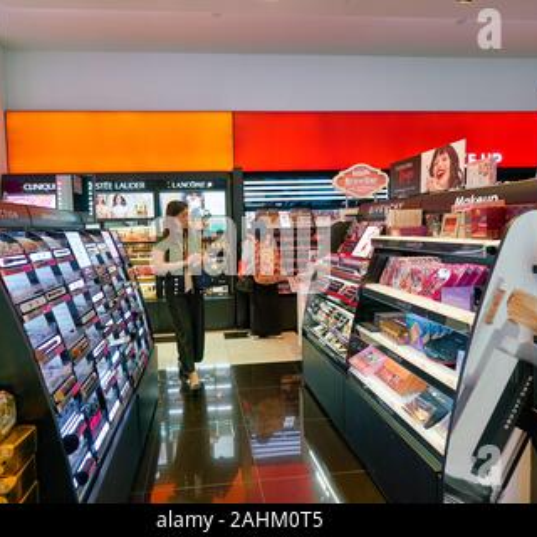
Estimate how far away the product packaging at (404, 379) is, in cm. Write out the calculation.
Endpoints: (381, 364), (422, 391)
True size ≈ 30.4 cm
Size in the image = √((422 - 381)² + (391 - 364)²) = 49 px
Focal length ≈ 460 px
Distance = focal length × true size / size in the image = 460 × 30.4 / 49 = 285.4 cm
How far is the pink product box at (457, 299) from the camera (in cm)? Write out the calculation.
Endpoints: (440, 298), (474, 298)
True size ≈ 17.5 cm
Size in the image = 474 - 440 = 34 px
Distance = focal length × true size / size in the image = 460 × 17.5 / 34 = 236.8 cm
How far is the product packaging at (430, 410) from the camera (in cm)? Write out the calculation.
Endpoints: (413, 420), (445, 395)
True size ≈ 22.2 cm
Size in the image = √((445 - 413)² + (420 - 395)²) = 41 px
Distance = focal length × true size / size in the image = 460 × 22.2 / 41 = 249.1 cm
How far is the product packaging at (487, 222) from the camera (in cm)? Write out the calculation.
Endpoints: (468, 222), (506, 222)
True size ≈ 18.8 cm
Size in the image = 506 - 468 = 38 px
Distance = focal length × true size / size in the image = 460 × 18.8 / 38 = 227.6 cm
